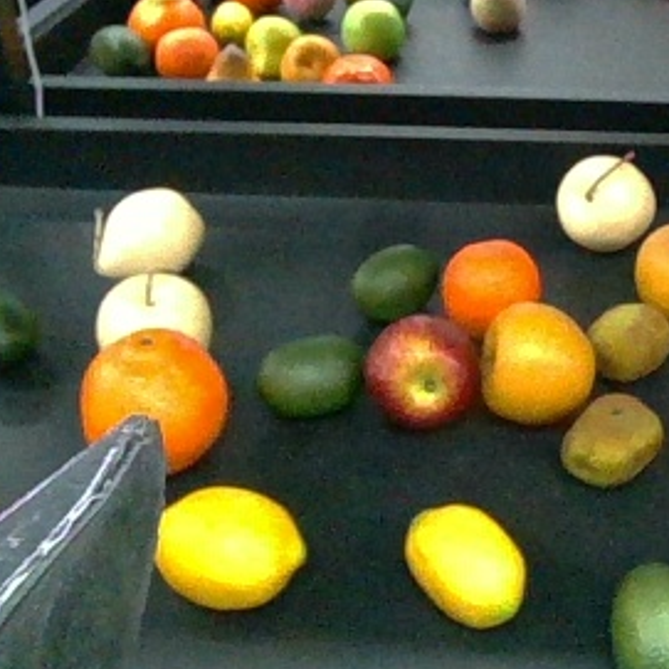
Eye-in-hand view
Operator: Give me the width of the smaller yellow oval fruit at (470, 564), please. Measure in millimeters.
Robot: 57 millimeters.
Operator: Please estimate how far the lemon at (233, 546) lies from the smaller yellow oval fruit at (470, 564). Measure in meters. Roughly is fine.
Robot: 0.13 meters.
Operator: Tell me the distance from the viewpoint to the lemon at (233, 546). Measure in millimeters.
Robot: 556 millimeters.
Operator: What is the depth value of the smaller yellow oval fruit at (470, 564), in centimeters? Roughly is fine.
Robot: 56 centimeters.
